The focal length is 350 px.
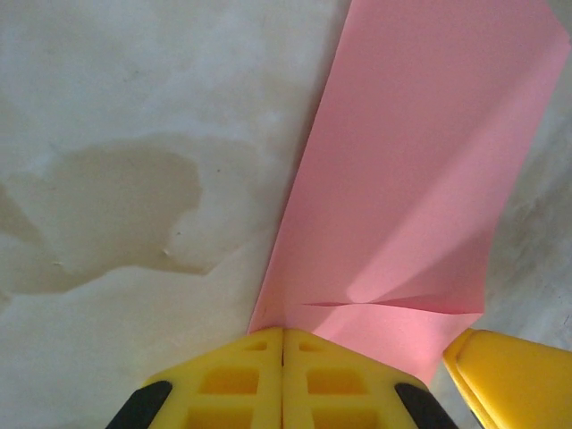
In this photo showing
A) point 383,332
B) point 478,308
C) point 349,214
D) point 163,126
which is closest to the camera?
point 163,126

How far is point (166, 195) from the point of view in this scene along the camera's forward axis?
66 mm

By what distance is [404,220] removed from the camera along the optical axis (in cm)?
10.4

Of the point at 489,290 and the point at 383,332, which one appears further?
the point at 489,290

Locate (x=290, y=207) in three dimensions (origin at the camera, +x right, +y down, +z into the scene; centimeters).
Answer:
(0.2, -0.2, 8.2)

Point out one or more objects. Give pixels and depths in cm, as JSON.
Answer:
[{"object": "paper", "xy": [420, 161], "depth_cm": 10.0}]

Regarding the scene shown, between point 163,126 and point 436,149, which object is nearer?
point 163,126

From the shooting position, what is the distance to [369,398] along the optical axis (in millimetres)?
59

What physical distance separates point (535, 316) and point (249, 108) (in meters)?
0.20

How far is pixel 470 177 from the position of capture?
11.6 centimetres

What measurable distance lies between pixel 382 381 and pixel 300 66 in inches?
2.49

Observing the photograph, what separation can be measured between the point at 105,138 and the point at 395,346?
0.362 feet

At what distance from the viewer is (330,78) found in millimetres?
77

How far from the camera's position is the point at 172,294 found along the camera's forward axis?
0.07 m

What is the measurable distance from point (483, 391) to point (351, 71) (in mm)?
98

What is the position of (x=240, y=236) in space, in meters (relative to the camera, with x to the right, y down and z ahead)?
(-0.009, 0.004, 0.077)

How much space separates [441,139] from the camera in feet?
0.33

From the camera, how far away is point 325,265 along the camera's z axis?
0.09 metres
